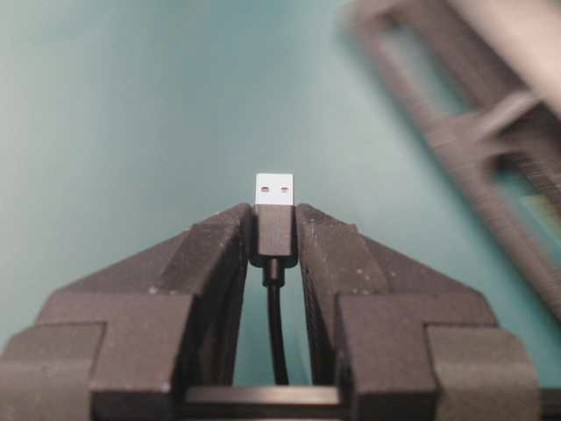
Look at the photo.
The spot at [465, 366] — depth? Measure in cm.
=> Around 7.0 cm.
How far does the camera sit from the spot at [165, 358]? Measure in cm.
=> 7.1 cm or so.
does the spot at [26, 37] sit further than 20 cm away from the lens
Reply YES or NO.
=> YES.
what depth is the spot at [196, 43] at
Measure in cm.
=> 28.1 cm, roughly.
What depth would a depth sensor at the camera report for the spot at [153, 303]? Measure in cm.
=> That's 8.2 cm.
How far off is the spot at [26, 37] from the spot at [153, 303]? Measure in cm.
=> Around 26.0 cm.
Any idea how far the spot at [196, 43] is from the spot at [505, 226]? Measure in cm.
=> I'd say 16.8 cm.
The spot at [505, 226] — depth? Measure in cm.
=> Somewhere near 21.3 cm.
